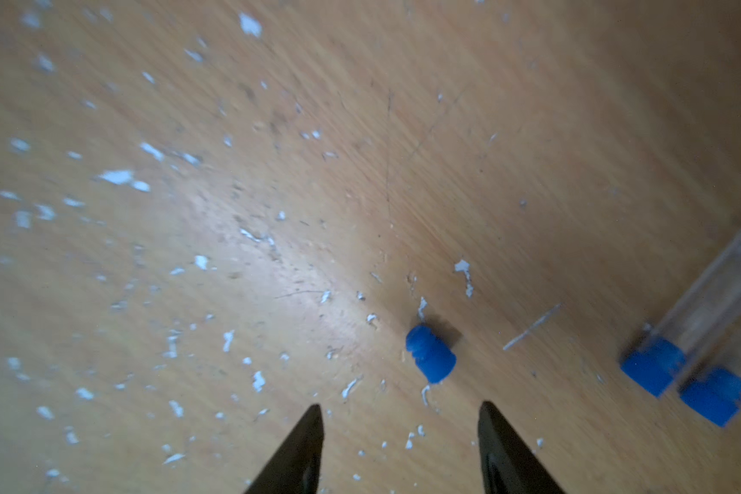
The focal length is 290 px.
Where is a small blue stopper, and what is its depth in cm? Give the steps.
Position in the image: (652, 365)
Edge pixels: (638, 383), (670, 342)
Span in pixels = sqrt((670 - 638)**2 + (383 - 342)**2) = 52 px
Physical span ~ 2.0 cm
Depth = focal length * physical span / span in pixels = 290 * 2.0 / 52 = 11.2 cm
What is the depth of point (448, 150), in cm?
11.1
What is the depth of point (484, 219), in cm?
11.6
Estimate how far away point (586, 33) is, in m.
0.099
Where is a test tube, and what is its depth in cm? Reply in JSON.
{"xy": [721, 303], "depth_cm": 11.9}
